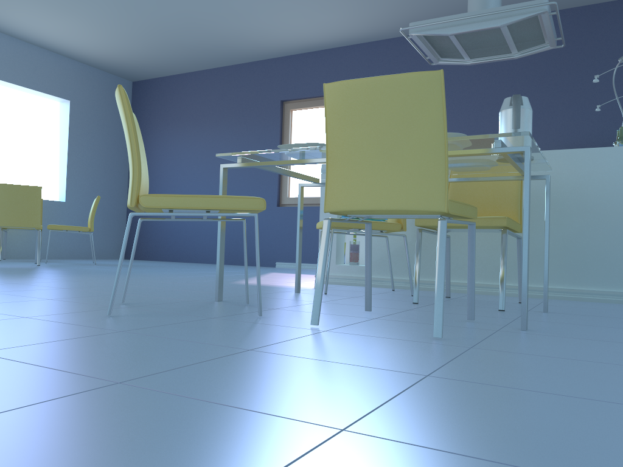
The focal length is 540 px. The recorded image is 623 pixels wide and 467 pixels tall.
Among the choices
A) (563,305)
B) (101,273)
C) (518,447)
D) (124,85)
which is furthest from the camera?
(124,85)

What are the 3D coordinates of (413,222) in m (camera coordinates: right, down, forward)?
(0.61, -0.06, 3.26)

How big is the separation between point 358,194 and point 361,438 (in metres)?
0.96

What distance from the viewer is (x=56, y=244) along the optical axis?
259 inches

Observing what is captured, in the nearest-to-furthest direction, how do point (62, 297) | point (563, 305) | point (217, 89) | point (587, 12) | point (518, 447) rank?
point (518, 447)
point (62, 297)
point (563, 305)
point (587, 12)
point (217, 89)

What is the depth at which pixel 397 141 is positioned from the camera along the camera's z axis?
1470 millimetres

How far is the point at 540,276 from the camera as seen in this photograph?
290cm

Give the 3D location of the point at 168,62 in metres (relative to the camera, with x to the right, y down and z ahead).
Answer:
(-1.79, -2.14, 6.76)

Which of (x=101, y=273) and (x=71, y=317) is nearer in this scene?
(x=71, y=317)

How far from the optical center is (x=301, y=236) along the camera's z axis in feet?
8.99

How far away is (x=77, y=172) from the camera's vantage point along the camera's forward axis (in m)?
6.84

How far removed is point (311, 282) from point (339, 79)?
3.15 m

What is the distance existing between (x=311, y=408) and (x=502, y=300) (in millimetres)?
1598

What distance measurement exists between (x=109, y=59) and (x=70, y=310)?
5.81 m

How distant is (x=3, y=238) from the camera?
602 cm

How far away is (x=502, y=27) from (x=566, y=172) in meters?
0.94

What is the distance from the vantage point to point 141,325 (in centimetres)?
146

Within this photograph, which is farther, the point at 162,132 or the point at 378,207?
the point at 162,132

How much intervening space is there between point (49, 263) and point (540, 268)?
14.7 feet

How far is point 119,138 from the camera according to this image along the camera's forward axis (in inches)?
292

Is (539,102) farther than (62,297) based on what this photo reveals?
Yes

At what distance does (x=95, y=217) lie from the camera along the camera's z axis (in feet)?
23.3

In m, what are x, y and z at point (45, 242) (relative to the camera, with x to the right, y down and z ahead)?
(-3.19, 0.11, 6.46)
